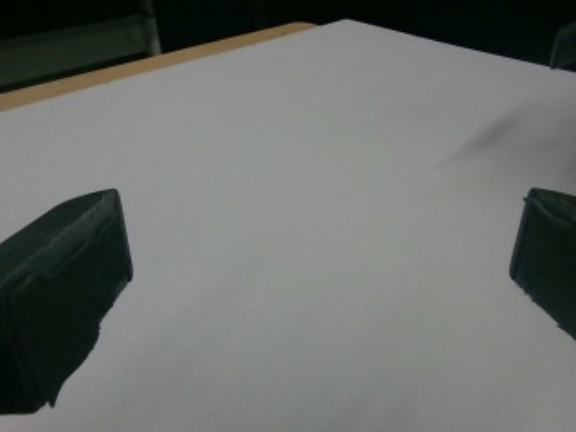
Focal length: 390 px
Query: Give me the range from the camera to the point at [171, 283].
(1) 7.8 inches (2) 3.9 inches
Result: 1
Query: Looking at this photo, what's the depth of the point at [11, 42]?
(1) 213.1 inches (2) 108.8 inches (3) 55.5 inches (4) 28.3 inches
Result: 3
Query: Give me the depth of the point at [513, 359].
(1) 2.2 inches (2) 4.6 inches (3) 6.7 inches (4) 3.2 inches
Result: 3
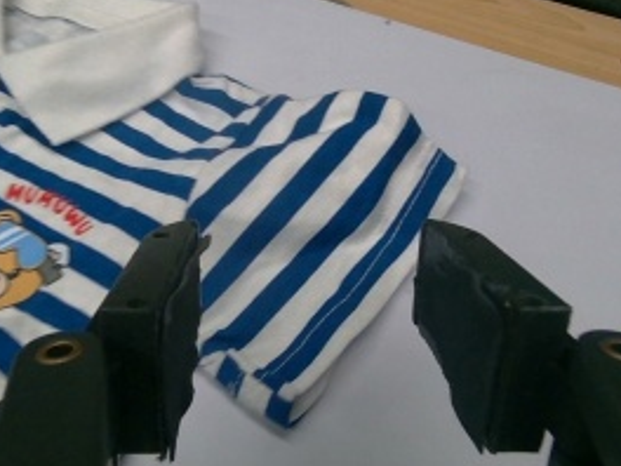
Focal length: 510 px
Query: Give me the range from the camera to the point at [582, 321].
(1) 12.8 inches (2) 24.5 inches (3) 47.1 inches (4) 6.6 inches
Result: 4
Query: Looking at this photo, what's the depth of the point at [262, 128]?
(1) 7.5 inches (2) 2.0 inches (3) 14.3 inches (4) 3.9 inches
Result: 1
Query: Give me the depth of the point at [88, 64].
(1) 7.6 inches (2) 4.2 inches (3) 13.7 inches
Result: 1
